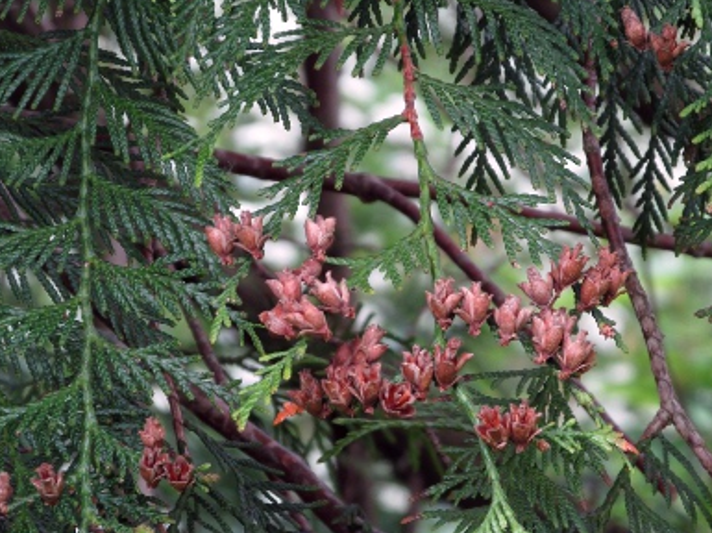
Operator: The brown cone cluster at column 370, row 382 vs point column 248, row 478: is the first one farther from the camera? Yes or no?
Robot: No
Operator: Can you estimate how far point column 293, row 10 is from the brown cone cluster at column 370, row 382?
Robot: ~94mm
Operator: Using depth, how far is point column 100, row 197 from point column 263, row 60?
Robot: ~51mm
